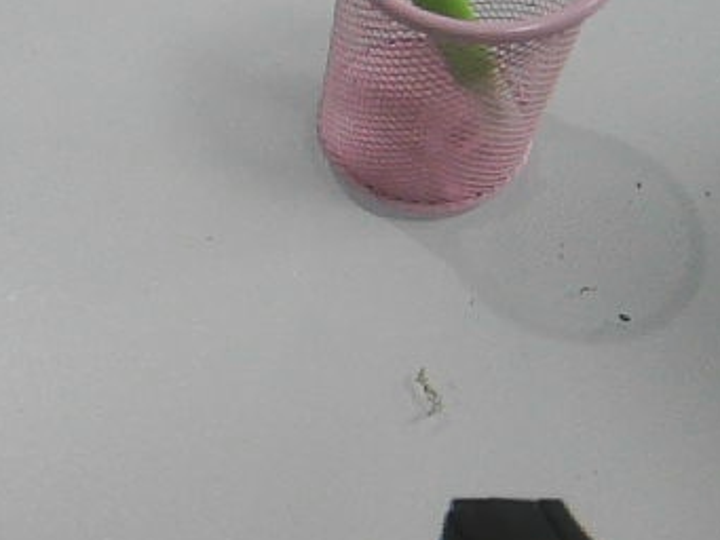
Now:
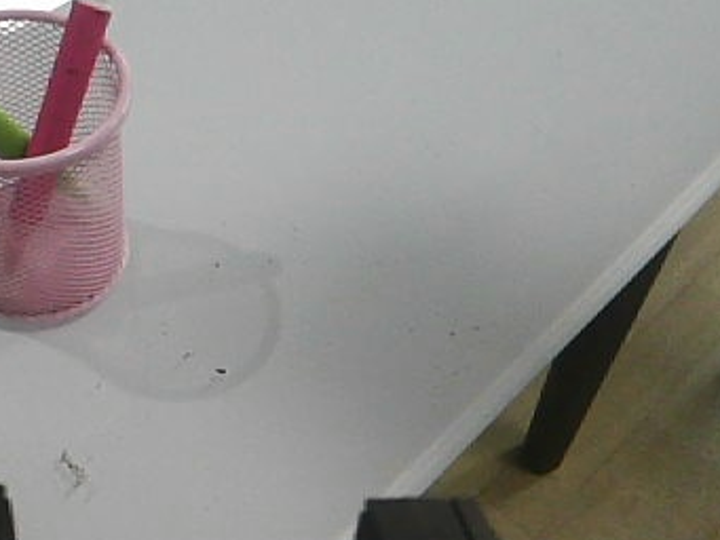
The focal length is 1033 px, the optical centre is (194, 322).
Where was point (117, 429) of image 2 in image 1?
[485, 358]
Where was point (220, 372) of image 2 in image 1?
[623, 318]
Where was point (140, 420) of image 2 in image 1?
[514, 354]
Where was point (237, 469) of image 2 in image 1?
[624, 441]
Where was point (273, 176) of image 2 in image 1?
out of view
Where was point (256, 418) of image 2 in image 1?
[657, 386]
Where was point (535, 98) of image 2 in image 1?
out of view
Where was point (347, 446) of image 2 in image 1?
out of view
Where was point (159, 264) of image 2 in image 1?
[565, 170]
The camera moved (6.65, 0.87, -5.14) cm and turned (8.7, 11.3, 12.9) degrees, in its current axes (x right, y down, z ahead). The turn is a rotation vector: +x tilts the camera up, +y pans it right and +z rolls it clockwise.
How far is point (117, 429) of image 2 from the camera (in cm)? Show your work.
In image 1: (485, 358)
Lens distortion: small
Corrected for the turn = (485, 358) rotated by (-8.7, -11.3, -12.9) degrees = (296, 470)
Shift in x = 296 - 117 = 179 px
Pixels from centre = 296 - 194 = 102 px
Depth = (focal length * move right - pixels from centre * move ahead) / shift = (1033 * 6.65 - 102 * (-5.14)) / 179 = (6869.45 - (-524.28)) / 179 = 7393.73 / 179 = 41.3 cm
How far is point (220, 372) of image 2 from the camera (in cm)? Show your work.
In image 1: (623, 318)
Lens distortion: small
Corrected for the turn = (623, 318) rotated by (-8.7, -11.3, -12.9) degrees = (408, 402)
Shift in x = 408 - 220 = 188 px
Pixels from centre = 408 - 194 = 214 px
Depth = (focal length * move right - pixels from centre * move ahead) / shift = (1033 * 6.65 - 214 * (-5.14)) / 188 = (6869.45 - (-1099.96)) / 188 = 7969.41 / 188 = 42.4 cm
